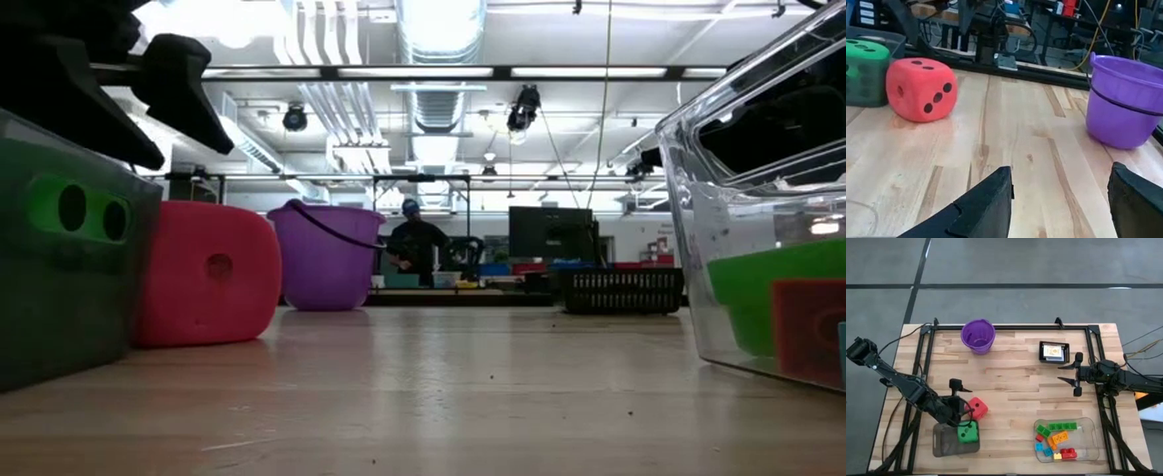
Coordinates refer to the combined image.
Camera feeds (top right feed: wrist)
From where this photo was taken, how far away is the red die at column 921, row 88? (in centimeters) The distance from the camera to the red die at column 921, row 88 is 40.5 cm.
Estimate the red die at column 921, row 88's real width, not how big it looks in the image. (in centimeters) To fit around the red die at column 921, row 88, the fingers should spread 10.7 cm.
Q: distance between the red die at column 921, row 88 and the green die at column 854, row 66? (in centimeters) The direct distance between the red die at column 921, row 88 and the green die at column 854, row 66 works out to 10.5 cm.
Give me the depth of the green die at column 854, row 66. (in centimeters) Along the camera's viewing axis, the green die at column 854, row 66 is 40.4 cm out.
